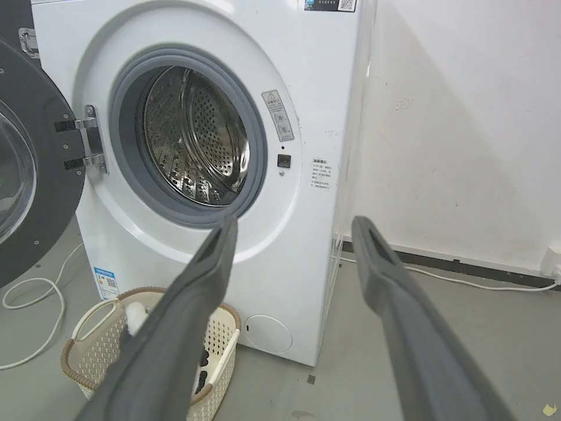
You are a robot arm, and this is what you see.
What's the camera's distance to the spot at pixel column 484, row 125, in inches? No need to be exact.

31

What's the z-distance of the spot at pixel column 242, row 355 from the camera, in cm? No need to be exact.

68

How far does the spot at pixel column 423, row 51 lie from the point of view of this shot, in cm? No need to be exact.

77

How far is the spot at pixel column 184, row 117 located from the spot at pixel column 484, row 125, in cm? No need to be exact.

84

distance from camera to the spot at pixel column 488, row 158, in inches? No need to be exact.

32

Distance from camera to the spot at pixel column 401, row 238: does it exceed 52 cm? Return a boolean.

True

